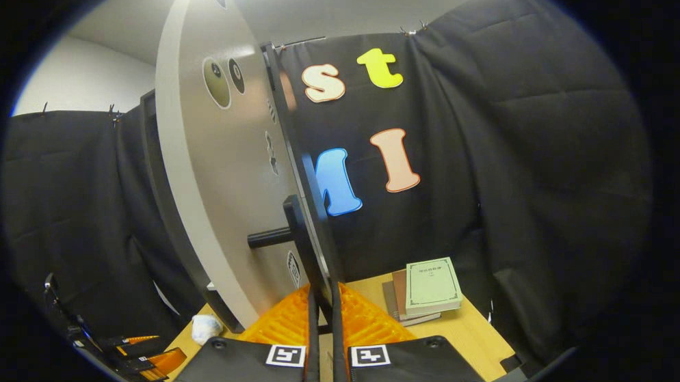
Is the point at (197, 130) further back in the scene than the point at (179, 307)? no
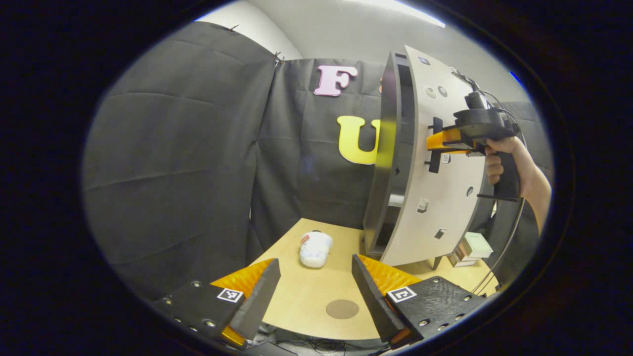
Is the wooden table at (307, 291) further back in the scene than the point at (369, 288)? yes
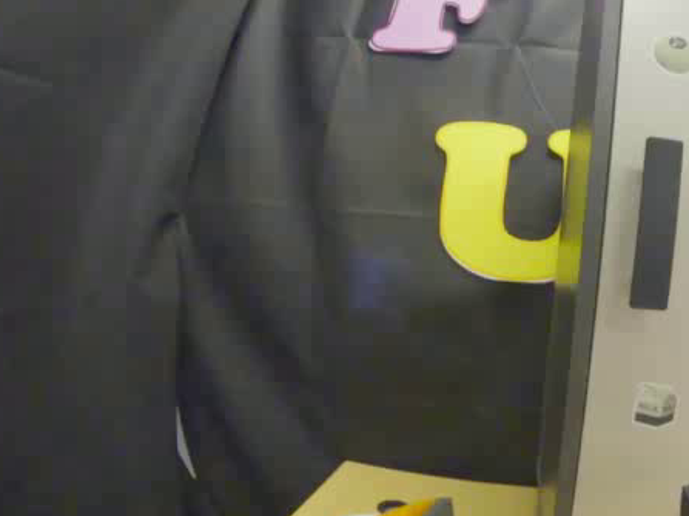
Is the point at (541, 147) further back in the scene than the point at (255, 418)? no
